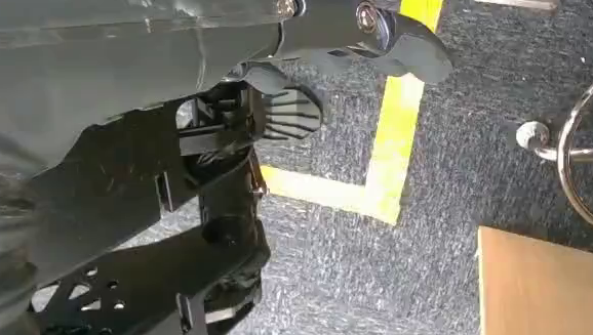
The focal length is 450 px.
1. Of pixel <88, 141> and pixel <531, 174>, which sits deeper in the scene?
It's pixel <531, 174>.
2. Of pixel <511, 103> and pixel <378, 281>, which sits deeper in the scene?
It's pixel <378, 281>.
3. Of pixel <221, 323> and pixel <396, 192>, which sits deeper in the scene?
It's pixel <396, 192>.
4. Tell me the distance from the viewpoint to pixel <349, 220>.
0.908m, roughly.
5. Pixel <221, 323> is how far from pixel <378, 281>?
approx 0.600m
